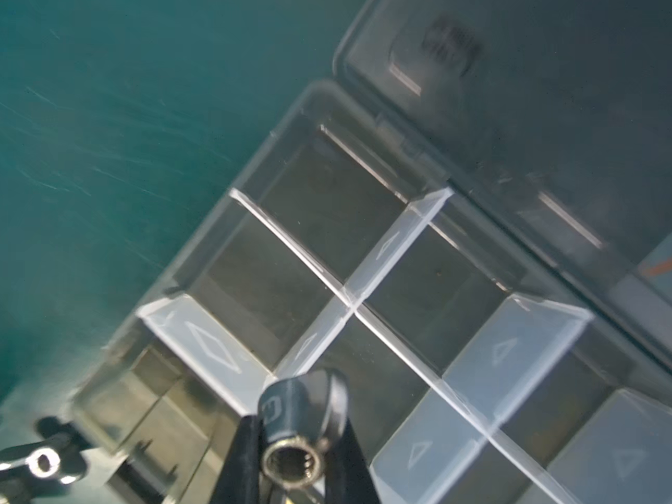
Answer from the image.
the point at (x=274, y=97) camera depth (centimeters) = 21
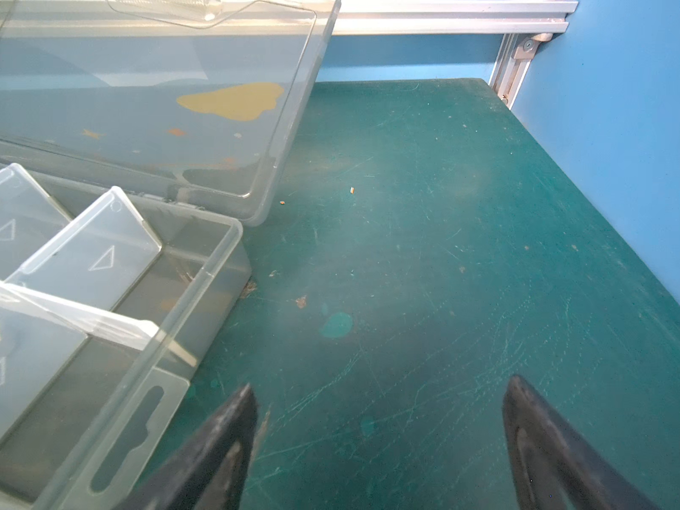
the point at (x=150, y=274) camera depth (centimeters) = 21
